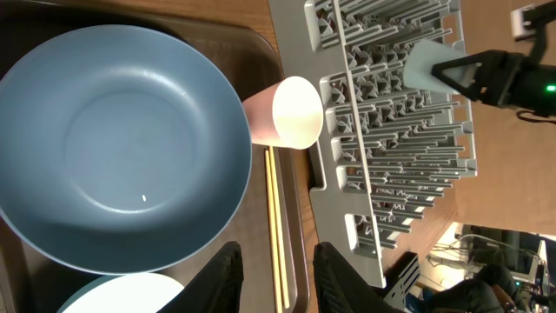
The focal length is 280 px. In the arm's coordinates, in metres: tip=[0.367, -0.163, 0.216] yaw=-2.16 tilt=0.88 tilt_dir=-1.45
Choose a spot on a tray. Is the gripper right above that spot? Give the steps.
Tray: at (39, 283)
Spot straight below the gripper: (117, 204)
Error right in the image ≈ -0.052 m
Error up in the image ≈ -0.060 m
Image right, in the arm's axes = (cos(yaw), sin(yaw)) = (cos(-2.16), sin(-2.16)) = (-0.556, -0.831)
Image up, in the arm's axes = (-sin(yaw), cos(yaw)) = (0.831, -0.556)
Move = error right × image right + error up × image up = -0.052 × (-0.556, -0.831) + (-0.060) × (0.831, -0.556) = (-0.021, 0.077) m
Target = tip + move = (0.367, -0.163) + (-0.021, 0.077) = (0.346, -0.086) m
Length of the move = √((-0.021)² + 0.077²) = 0.080 m
Lined up (within 0.02 m)? 0.080 ≥ 0.02, so no
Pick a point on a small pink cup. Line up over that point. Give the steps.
Small pink cup: at (284, 108)
Spot straight below the gripper: (117, 204)
Error right in the image ≈ 0.149 m
Error up in the image ≈ 0.103 m
Image right, in the arm's axes = (cos(yaw), sin(yaw)) = (cos(-2.16), sin(-2.16)) = (-0.556, -0.831)
Image up, in the arm's axes = (-sin(yaw), cos(yaw)) = (0.831, -0.556)
Move = error right × image right + error up × image up = 0.149 × (-0.556, -0.831) + 0.103 × (0.831, -0.556) = (0.003, -0.181) m
Target = tip + move = (0.367, -0.163) + (0.003, -0.181) = (0.370, -0.344) m
Length of the move = √(0.003² + (-0.181)²) = 0.181 m
Lined up before the move (within 0.02 m)? 0.181 ≥ 0.02, so no
